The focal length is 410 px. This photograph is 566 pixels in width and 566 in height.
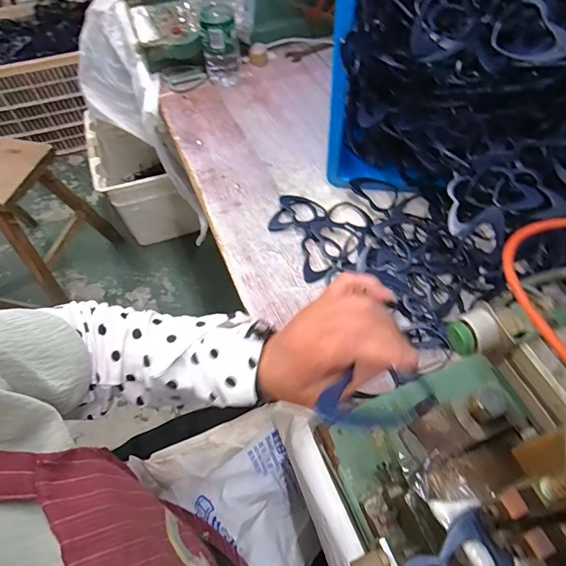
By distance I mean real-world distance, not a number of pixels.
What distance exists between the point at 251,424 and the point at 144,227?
3.771 feet

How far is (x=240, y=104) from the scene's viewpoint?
764mm

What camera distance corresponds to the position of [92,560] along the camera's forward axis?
0.728 ft

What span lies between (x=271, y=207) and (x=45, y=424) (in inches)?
17.14

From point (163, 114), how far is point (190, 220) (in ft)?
2.232

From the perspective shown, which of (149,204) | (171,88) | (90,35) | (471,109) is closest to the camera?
(471,109)

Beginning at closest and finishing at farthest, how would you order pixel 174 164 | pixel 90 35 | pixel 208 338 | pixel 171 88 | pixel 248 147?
pixel 208 338 < pixel 248 147 < pixel 171 88 < pixel 174 164 < pixel 90 35

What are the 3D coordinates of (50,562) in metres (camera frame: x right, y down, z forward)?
(-0.118, 0.143, 0.208)

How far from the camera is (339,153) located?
59.5cm

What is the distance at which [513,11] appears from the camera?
406mm

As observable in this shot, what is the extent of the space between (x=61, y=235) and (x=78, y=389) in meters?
1.099

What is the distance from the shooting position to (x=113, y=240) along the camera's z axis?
4.776ft

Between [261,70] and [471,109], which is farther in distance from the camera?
[261,70]

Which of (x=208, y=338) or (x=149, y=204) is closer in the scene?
(x=208, y=338)

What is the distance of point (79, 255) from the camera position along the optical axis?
1456 millimetres

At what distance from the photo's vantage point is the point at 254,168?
0.671 m

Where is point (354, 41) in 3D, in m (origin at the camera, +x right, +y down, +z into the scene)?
(0.087, -0.292, 0.494)

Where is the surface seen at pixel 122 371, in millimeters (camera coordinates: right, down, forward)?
(-134, 74, 341)

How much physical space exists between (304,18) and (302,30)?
0.024 m

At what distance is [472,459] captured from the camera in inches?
10.16

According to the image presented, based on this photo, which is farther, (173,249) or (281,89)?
(173,249)

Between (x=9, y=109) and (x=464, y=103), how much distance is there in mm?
1699

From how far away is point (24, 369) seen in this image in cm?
26.9
